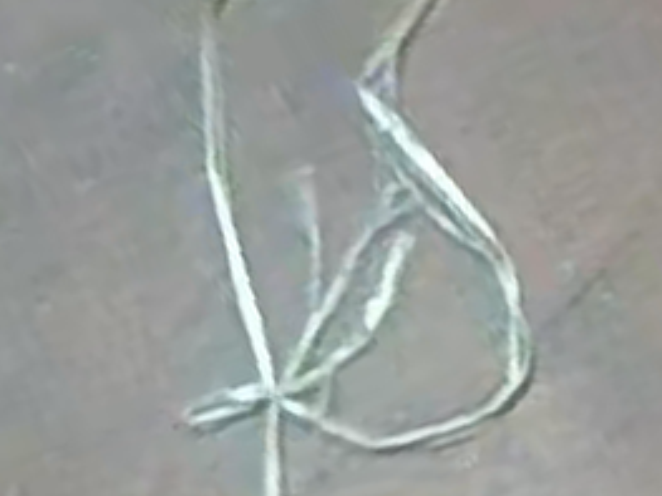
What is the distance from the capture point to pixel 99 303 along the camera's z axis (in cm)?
109.1

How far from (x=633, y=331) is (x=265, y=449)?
8.20 inches

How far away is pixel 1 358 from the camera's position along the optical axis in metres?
1.089

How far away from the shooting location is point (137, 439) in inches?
41.17

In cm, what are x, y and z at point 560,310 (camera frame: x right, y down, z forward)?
(12.5, 3.5, 103.8)

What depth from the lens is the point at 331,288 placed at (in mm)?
1055

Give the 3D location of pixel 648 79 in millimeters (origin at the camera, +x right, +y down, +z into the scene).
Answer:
(182, -97, 1079)

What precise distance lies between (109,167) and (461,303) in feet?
0.730

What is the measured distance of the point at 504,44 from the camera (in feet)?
3.593

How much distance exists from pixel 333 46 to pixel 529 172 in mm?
136

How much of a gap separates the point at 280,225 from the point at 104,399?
0.134m

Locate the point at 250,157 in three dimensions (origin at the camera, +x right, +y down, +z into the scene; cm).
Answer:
(-4.5, -5.1, 108.7)

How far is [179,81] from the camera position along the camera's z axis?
110.8 cm

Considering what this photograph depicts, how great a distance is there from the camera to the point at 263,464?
40.63 inches

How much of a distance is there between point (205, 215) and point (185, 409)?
11.2 cm

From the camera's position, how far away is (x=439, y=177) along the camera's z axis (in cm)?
107.1

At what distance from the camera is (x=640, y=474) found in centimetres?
98.6

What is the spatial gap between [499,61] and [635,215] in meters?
0.123
